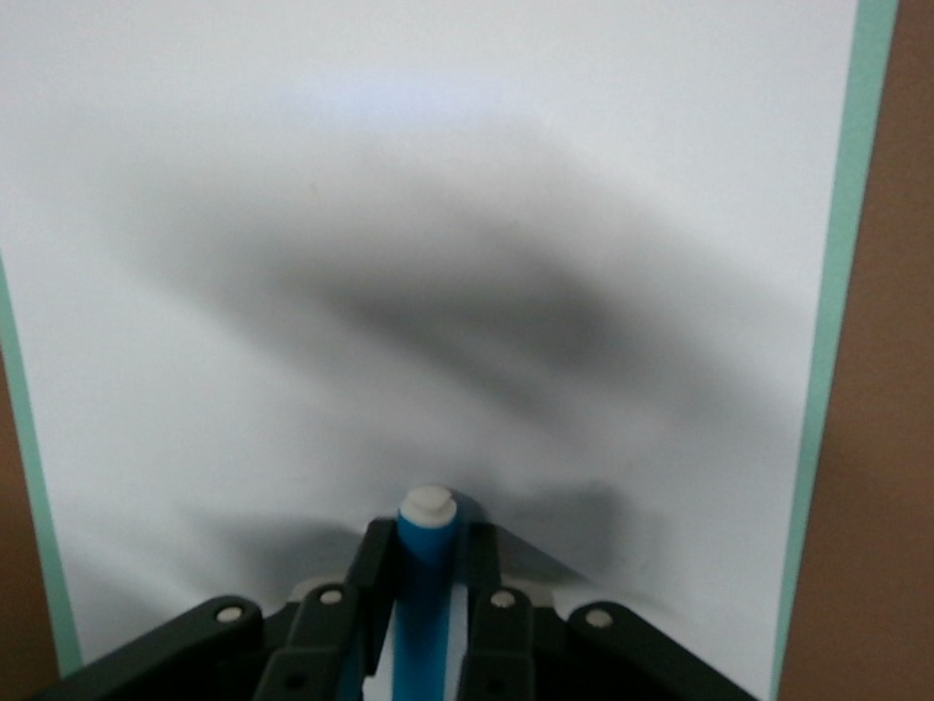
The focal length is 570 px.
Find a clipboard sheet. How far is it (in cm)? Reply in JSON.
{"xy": [437, 219], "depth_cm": 14.0}
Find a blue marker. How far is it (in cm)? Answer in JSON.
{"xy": [425, 584], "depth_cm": 14.6}
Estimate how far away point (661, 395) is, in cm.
14.7
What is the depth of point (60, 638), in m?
0.17
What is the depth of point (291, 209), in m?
0.14
